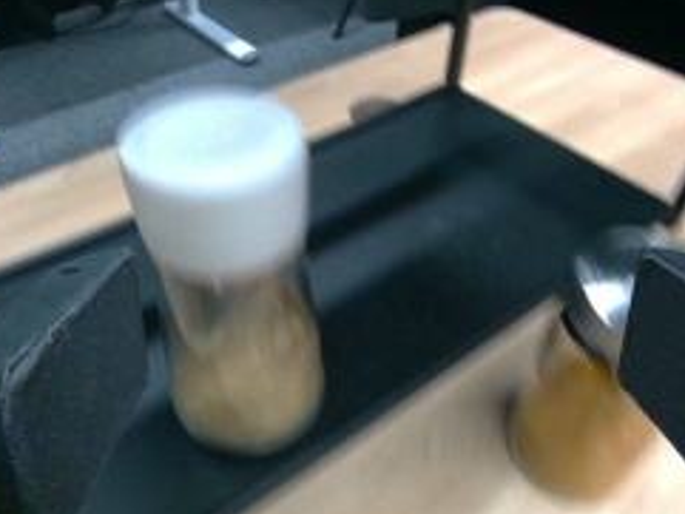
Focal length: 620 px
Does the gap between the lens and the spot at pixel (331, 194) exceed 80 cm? no
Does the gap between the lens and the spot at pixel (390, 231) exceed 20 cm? yes
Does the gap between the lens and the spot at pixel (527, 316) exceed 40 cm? no
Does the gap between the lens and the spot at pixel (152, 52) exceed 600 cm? no
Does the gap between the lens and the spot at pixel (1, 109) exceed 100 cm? yes
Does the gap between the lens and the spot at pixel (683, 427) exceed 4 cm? yes
